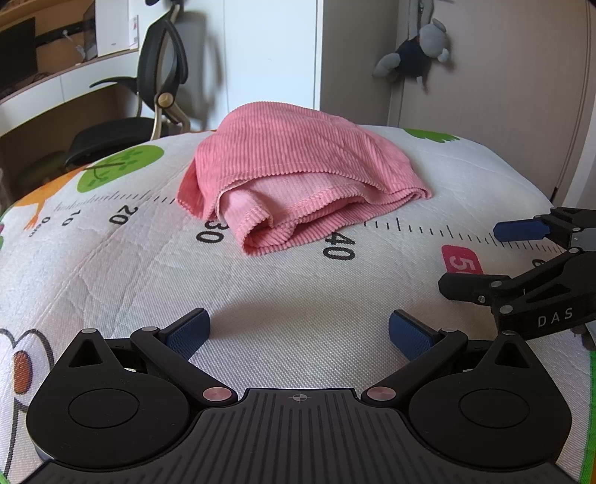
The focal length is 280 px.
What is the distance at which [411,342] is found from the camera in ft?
0.36

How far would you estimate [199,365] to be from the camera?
0.13 m

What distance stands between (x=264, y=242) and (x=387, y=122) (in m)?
1.17

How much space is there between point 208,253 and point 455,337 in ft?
0.56

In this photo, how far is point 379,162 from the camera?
0.26 meters

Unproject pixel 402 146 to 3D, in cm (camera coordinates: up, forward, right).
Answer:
(14.5, 37.3, 14.9)

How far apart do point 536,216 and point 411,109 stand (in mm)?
1049

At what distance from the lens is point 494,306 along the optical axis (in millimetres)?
119

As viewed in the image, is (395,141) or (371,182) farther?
(395,141)

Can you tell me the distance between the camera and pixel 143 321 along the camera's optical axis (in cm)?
14.8

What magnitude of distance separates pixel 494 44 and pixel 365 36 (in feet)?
1.71

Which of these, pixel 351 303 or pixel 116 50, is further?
pixel 116 50

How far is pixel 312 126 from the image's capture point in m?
0.26

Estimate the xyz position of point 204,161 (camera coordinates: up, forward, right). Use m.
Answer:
(0.077, 0.236, -0.088)

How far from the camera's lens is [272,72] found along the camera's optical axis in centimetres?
73.6

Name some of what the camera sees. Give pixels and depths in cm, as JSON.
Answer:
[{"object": "ruler-print mat", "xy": [283, 298], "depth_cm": 17.0}, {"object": "folded pink corduroy garment", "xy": [298, 178], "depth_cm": 20.5}]

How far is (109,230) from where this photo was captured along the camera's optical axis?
0.694ft

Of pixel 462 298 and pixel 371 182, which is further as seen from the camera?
pixel 371 182
